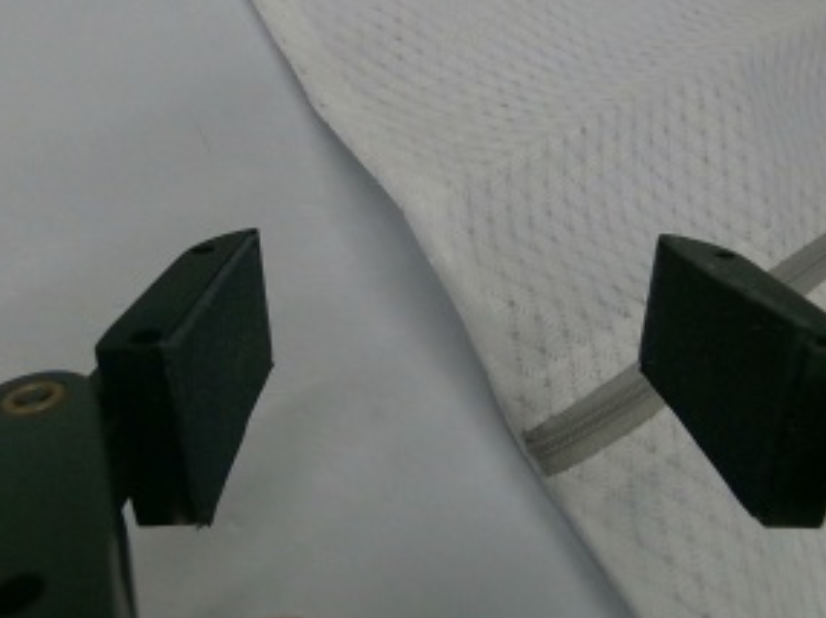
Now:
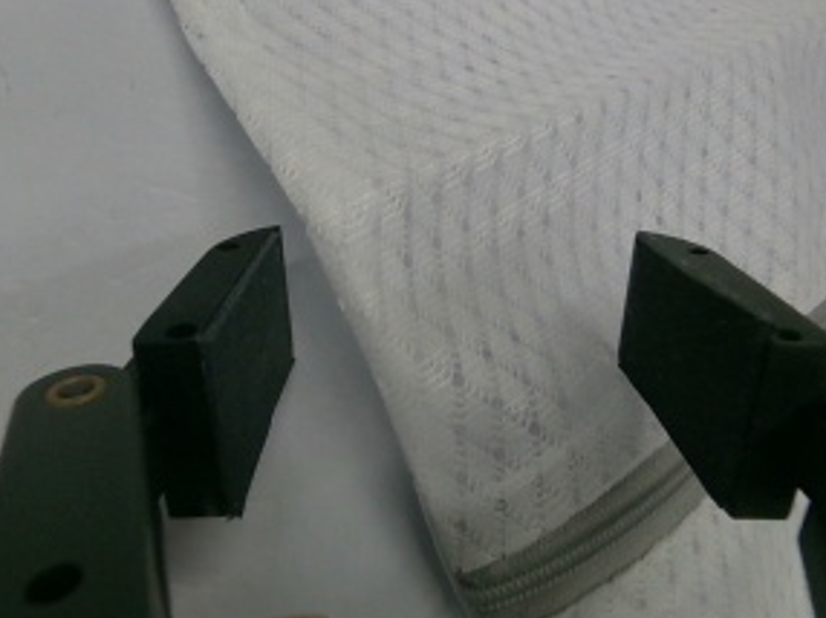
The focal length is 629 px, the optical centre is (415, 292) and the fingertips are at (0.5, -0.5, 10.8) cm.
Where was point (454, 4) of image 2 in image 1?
[490, 62]
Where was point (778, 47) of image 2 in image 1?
[738, 62]
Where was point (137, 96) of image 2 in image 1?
[285, 148]
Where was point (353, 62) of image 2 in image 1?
[424, 110]
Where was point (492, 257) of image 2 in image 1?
[529, 228]
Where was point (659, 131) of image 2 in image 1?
[647, 132]
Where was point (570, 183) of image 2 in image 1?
[582, 174]
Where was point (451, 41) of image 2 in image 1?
[490, 88]
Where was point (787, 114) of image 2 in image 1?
[749, 109]
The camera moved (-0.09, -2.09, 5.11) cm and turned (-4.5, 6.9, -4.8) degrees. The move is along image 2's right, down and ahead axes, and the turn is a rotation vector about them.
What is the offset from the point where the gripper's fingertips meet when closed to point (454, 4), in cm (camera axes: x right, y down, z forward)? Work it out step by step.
Same point in image 1: (490, 62)
Lens distortion: small, but the parallax is too slight for a reliable depth
Depth ≈ 14.6 cm
Right of the camera = (x - centre x) × depth / focal length = (454 - 415) × 14.6 / 629 = 0.9 cm
Down from the camera = (y - centre y) × depth / focal length = (4 - 292) × 14.6 / 629 = -6.7 cm
Offset = (right, down, depth) - fingertips = (0.9, -6.7, 14.6) - (0.5, -0.5, 10.8) = (0.4, -6.2, 3.8) cm
Between the fingers? no
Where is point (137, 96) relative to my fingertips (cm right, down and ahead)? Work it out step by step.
Same point in image 1: (285, 148)
Lens distortion: small
Corrected for the turn = (285, 148) rotated by (4.5, -6.9, 4.8) degrees = (215, 75)
Shift in x = 215 - 137 = 78 px
Pixels from centre = 215 - 415 = -200 px
Depth = (focal length × move right - pixels from centre × move ahead) / shift = (629 × (-0.09) - (-200) × 5.11) / 78 = (-56.61 - (-1022)) / 78 = 965.39 / 78 = 12.4 cm
Right of the camera = (x - centre x) × depth / focal length = (137 - 415) × 12.4 / 629 = -5.5 cm
Down from the camera = (y - centre y) × depth / focal length = (96 - 292) × 12.4 / 629 = -3.9 cm
Offset = (right, down, depth) - fingertips = (-5.5, -3.9, 12.4) - (0.5, -0.5, 10.8) = (-6.0, -3.4, 1.6) cm
Between the fingers? no
